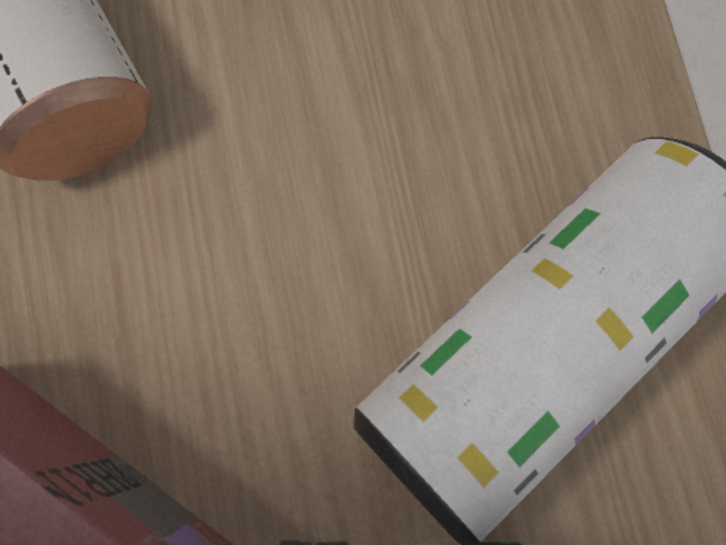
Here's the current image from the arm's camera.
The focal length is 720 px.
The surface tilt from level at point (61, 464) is 90 deg.
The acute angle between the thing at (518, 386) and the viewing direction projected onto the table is 42 deg.
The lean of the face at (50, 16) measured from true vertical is 61 deg.
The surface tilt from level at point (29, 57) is 4 deg.
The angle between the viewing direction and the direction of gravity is 11 deg.
